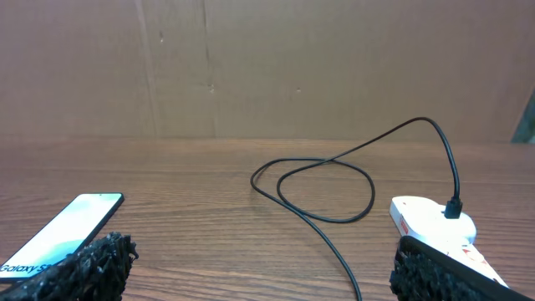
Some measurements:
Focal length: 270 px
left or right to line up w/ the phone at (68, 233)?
Left

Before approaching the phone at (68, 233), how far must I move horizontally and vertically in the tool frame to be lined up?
26.0 centimetres left and 17.6 centimetres down

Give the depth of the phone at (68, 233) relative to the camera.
Approximately 35.3 centimetres

